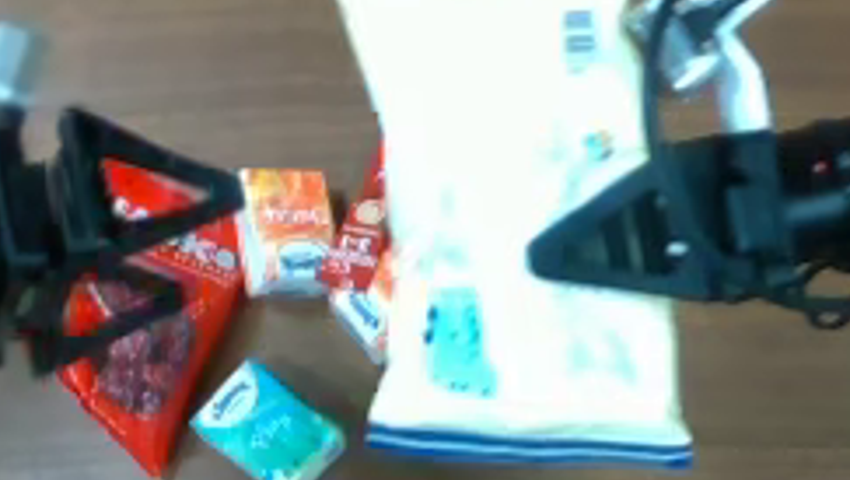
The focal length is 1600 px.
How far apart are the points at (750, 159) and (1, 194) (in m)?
0.30
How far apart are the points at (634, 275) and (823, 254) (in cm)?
8.1
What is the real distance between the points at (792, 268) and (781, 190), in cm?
3.1
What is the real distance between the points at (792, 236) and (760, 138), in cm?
4.1
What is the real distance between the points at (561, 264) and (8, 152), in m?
0.23
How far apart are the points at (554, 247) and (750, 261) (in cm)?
8.4
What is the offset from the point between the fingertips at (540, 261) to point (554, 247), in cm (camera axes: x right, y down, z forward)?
0.6, -0.5, -0.7
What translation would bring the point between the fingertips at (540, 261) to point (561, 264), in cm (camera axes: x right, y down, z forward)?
0.9, 0.2, -0.6
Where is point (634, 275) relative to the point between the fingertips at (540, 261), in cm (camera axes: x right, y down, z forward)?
3.9, 0.7, -0.9
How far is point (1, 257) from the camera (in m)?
0.64
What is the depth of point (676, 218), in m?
0.67
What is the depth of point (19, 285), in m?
0.63
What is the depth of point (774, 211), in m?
0.64
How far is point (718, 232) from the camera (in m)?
0.66
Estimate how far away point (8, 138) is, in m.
0.64
